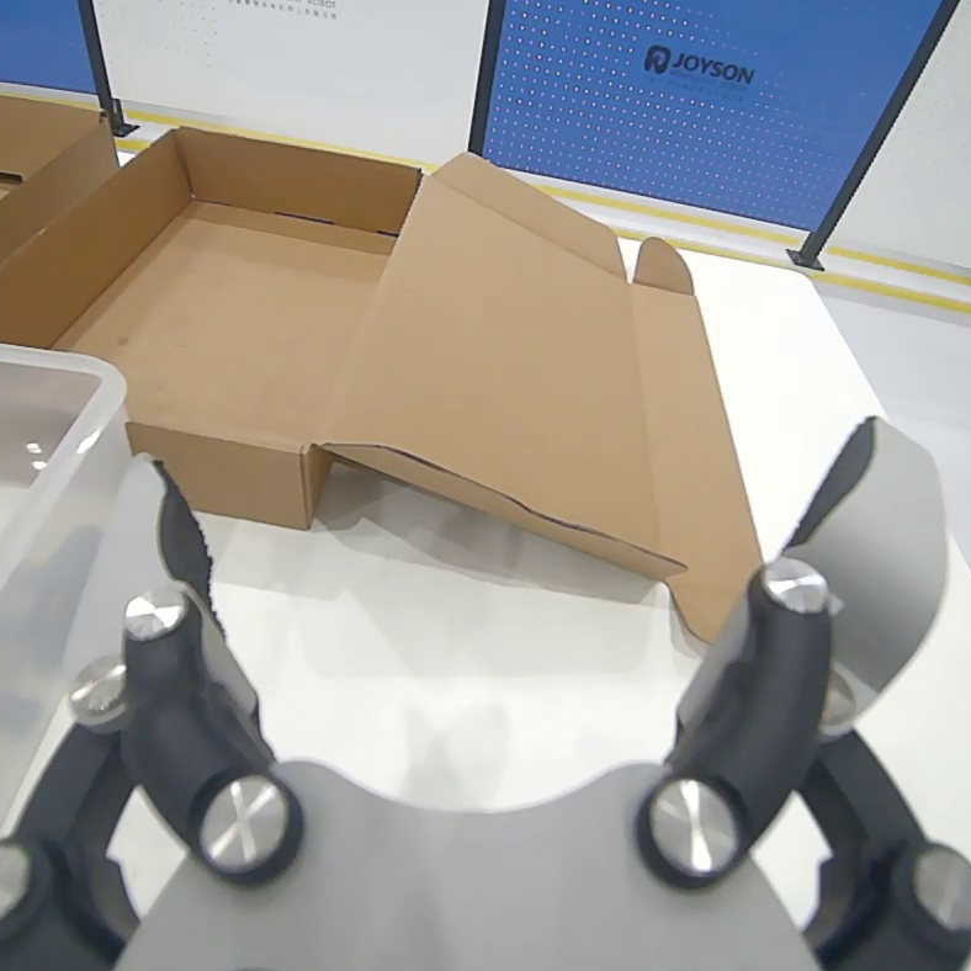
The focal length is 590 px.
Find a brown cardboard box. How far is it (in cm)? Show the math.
Pixel: (486, 360)
Opposite edges: (16, 252), (728, 432)
Apparent size = √((728 − 16)² + (432 − 252)²) = 734 px
Physical size ≈ 47.9 cm
Depth = focal length × physical size / apparent size = 590 × 47.9 / 734 = 38.5 cm
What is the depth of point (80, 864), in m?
0.068
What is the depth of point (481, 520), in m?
0.341
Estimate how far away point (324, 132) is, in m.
2.393
